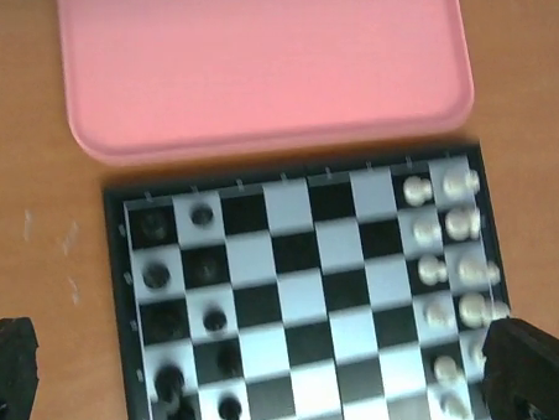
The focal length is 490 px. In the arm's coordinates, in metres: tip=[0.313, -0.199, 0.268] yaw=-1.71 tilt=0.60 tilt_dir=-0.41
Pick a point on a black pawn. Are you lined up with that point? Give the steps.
Black pawn: pixel (230, 409)
Going straight down, the gripper lands at: (199, 273)
Error right in the image: about 0.022 m
Error up in the image: about -0.089 m
Image right, in the arm's axes = (cos(yaw), sin(yaw)) = (cos(-1.71), sin(-1.71)) = (-0.139, -0.990)
Image up, in the arm's axes = (-sin(yaw), cos(yaw)) = (0.990, -0.139)
Move = error right * image right + error up * image up = 0.022 * (-0.139, -0.990) + (-0.089) * (0.990, -0.139) = (-0.091, -0.009) m
Goal = tip + move = (0.313, -0.199) + (-0.091, -0.009) = (0.222, -0.208) m
Length of the move = sqrt((-0.091)^2 + (-0.009)^2) = 0.091 m
Lined up (within 0.02 m)? 0.091 >= 0.02, so no
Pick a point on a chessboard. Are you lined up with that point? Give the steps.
Chessboard: pixel (307, 306)
Going straight down, the gripper lands at: (199, 273)
Error right in the image: about 0.075 m
Error up in the image: about -0.023 m
Image right, in the arm's axes = (cos(yaw), sin(yaw)) = (cos(-1.71), sin(-1.71)) = (-0.139, -0.990)
Image up, in the arm's axes = (-sin(yaw), cos(yaw)) = (0.990, -0.139)
Move = error right * image right + error up * image up = 0.075 * (-0.139, -0.990) + (-0.023) * (0.990, -0.139) = (-0.033, -0.071) m
Goal = tip + move = (0.313, -0.199) + (-0.033, -0.071) = (0.280, -0.270) m
Length of the move = sqrt((-0.033)^2 + (-0.071)^2) = 0.078 m
Lined up (within 0.02 m)? 0.078 >= 0.02, so no
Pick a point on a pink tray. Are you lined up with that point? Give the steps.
Pink tray: pixel (246, 13)
Going straight down, the gripper lands at: (199, 273)
Error right in the image: about 0.033 m
Error up in the image: about 0.194 m
Image right, in the arm's axes = (cos(yaw), sin(yaw)) = (cos(-1.71), sin(-1.71)) = (-0.139, -0.990)
Image up, in the arm's axes = (-sin(yaw), cos(yaw)) = (0.990, -0.139)
Move = error right * image right + error up * image up = 0.033 * (-0.139, -0.990) + 0.194 * (0.990, -0.139) = (0.187, -0.060) m
Goal = tip + move = (0.313, -0.199) + (0.187, -0.060) = (0.500, -0.259) m
Length of the move = sqrt(0.187^2 + (-0.060)^2) = 0.196 m
Lined up (within 0.02 m)? 0.196 >= 0.02, so no
